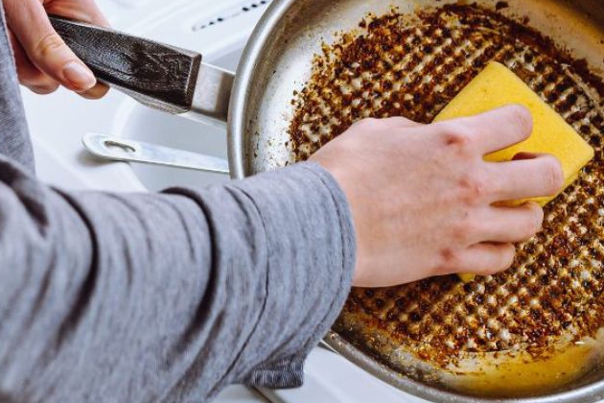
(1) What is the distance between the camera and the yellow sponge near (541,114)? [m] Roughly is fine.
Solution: Maybe 0.98 m.
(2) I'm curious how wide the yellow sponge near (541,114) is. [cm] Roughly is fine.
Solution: Close to 8 cm.
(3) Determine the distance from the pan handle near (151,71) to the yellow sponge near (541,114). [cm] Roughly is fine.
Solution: I'd say 23 cm.
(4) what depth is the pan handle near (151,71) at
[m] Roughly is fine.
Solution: Maybe 0.98 m.
